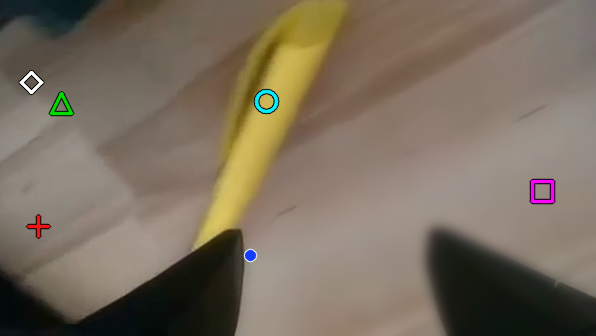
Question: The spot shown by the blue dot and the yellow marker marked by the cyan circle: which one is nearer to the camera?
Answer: the yellow marker marked by the cyan circle

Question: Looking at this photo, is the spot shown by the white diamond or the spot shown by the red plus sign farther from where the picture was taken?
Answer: the spot shown by the red plus sign

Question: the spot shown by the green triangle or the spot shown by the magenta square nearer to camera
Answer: the spot shown by the green triangle

